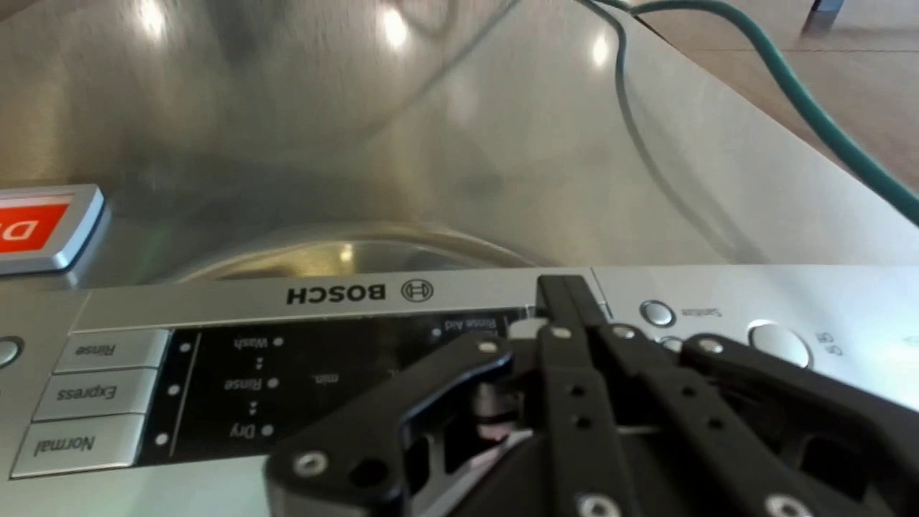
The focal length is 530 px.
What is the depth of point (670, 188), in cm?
30.1
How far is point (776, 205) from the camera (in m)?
0.294
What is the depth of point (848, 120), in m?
0.404
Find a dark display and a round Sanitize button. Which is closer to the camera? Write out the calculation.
Dark display: at (330, 381), depth ≈ 16.6 cm
Round Sanitize button: at (657, 313), depth ≈ 19.6 cm
Comparison: 16.6 < 19.6
Closer: dark display
